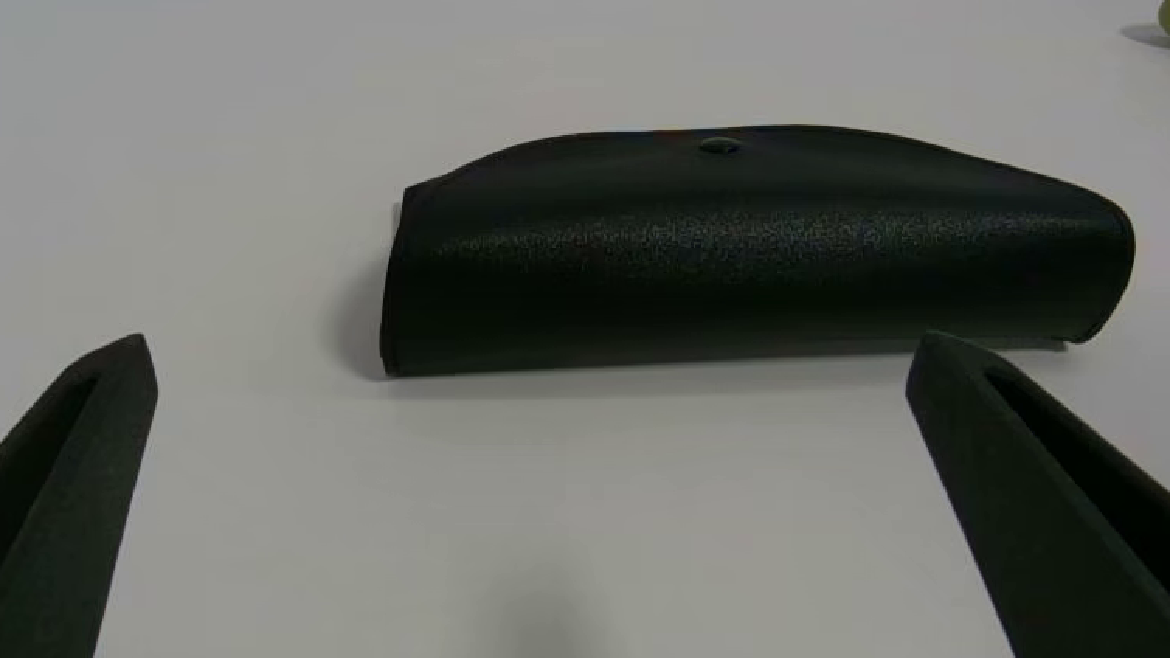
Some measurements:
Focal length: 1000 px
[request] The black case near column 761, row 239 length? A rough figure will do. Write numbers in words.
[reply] Seven inches
